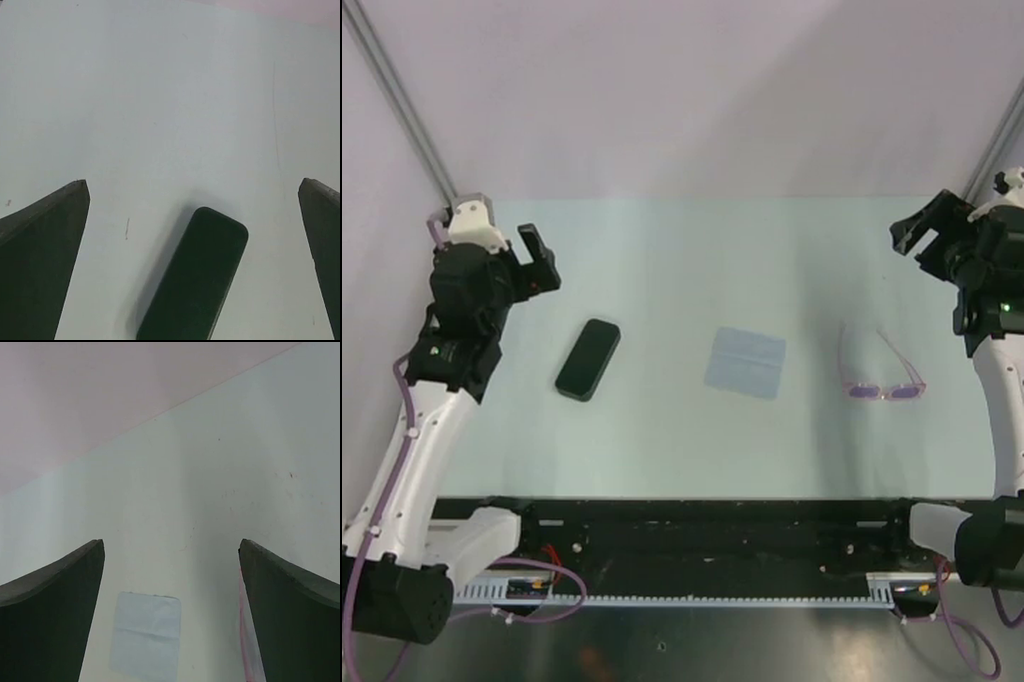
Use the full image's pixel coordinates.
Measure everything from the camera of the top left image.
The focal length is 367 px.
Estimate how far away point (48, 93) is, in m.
0.49
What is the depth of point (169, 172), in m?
0.47
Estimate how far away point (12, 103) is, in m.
0.47
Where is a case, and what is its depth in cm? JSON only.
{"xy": [194, 284], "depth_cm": 38.9}
